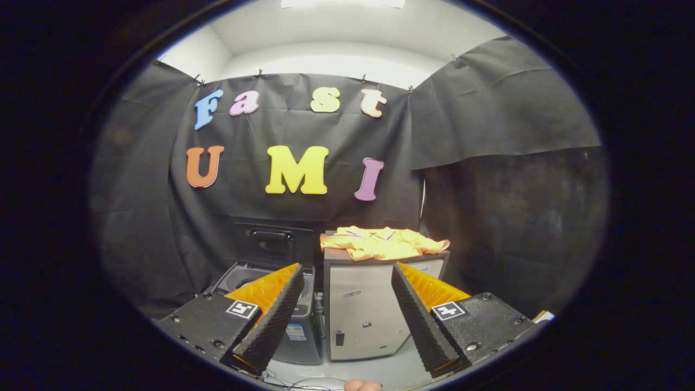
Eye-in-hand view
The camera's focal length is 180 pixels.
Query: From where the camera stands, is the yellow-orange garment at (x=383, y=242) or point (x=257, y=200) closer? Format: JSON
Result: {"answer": "yellow-orange garment at (x=383, y=242)"}
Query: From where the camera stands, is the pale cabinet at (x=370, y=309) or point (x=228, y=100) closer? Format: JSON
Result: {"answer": "pale cabinet at (x=370, y=309)"}
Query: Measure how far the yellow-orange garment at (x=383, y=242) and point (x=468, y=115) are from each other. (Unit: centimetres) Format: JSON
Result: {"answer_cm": 77.7}
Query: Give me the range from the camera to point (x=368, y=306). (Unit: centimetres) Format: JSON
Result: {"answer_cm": 43.7}
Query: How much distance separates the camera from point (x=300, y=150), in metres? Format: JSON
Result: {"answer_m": 0.972}
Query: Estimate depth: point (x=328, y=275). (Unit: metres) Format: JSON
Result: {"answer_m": 0.407}
